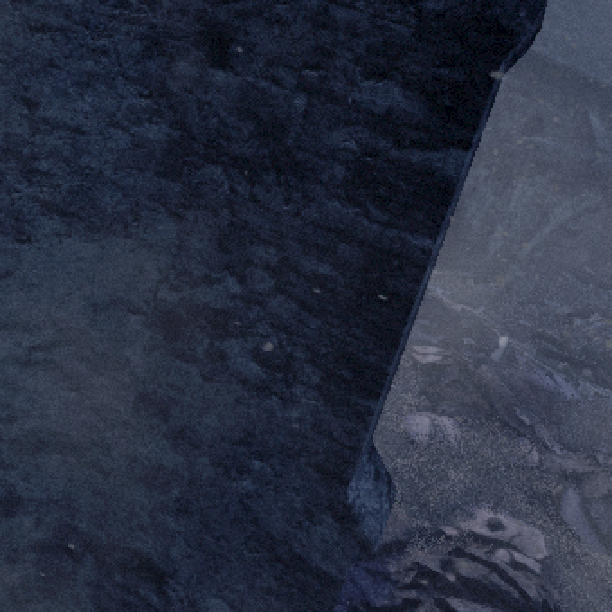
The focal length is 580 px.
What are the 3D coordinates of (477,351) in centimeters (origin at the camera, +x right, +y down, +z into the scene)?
(333, 80, 1165)

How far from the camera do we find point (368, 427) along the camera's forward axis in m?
3.11

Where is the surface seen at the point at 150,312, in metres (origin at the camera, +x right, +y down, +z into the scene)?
(-0.89, 0.02, 3.30)

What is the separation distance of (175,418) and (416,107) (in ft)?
7.16

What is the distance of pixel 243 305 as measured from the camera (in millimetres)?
3122

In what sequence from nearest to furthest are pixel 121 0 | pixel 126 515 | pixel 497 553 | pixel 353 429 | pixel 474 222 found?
pixel 121 0
pixel 353 429
pixel 126 515
pixel 497 553
pixel 474 222

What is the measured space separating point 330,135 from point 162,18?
1.02 metres

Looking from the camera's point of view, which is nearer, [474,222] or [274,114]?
[274,114]

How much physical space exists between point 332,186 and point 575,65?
19466 millimetres

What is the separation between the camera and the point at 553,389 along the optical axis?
11172 mm

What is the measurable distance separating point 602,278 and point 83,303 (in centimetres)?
2331

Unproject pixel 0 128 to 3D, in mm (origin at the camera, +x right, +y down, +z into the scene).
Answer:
(-1494, -871, 2659)

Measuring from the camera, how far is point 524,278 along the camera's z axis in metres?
17.2

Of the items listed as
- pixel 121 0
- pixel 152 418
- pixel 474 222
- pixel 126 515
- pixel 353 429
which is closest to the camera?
pixel 121 0

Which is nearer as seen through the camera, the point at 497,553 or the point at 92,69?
the point at 92,69

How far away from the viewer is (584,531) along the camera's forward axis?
755 cm

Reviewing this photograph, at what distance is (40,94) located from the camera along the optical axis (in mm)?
2639

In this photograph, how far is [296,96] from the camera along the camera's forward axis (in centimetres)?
271

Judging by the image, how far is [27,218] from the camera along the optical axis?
9.55 ft

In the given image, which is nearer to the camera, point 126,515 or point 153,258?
point 153,258

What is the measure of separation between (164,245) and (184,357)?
2.11 ft

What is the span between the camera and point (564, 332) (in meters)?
14.8

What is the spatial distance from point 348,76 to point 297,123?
13.2 inches
